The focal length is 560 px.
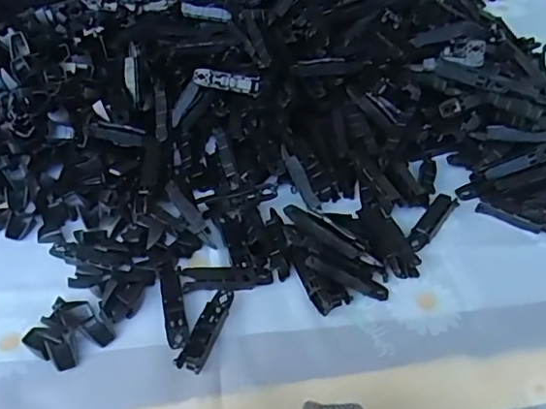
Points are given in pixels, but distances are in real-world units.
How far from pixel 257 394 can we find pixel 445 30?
36.1 cm

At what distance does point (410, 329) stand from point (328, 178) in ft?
0.448

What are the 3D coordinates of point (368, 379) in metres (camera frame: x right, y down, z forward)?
(0.061, 0.113, 0.363)

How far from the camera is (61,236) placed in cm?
43.2

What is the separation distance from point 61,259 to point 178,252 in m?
0.090

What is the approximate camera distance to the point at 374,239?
1.399 feet

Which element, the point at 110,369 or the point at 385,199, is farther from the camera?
the point at 385,199

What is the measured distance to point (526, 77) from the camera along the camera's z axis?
0.510m

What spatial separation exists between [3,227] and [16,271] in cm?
5.0

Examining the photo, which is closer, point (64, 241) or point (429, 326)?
point (429, 326)

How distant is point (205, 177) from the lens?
18.80 inches

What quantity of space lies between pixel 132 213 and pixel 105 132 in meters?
0.085

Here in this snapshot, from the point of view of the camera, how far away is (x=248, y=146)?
0.489 m

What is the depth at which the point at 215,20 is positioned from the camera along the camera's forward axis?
543mm

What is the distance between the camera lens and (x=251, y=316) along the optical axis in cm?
38.9

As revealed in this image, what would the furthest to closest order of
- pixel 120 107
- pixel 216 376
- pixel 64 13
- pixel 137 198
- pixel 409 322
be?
pixel 64 13, pixel 120 107, pixel 137 198, pixel 409 322, pixel 216 376

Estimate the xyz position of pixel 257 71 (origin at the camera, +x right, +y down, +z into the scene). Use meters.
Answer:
(-0.014, -0.121, 0.507)

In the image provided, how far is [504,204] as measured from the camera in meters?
0.460

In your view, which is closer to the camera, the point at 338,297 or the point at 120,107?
the point at 338,297

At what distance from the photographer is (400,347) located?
1.243ft

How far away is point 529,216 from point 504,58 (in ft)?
0.515

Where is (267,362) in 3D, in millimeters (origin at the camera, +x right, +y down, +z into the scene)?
(-4, 104, 366)

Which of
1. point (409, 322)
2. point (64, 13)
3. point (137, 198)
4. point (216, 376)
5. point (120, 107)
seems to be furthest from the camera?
point (64, 13)
